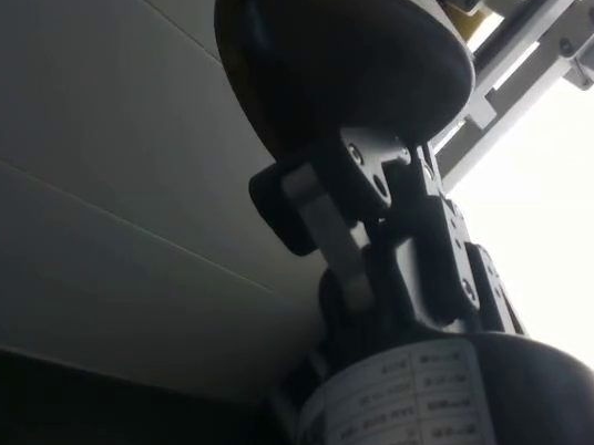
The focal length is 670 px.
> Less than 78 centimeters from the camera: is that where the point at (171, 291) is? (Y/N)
N
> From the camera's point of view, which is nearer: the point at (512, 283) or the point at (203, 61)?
point at (203, 61)
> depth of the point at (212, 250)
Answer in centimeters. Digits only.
164
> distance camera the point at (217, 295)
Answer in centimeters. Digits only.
172
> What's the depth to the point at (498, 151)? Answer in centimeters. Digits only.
174
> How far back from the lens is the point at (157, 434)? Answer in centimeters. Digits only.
164
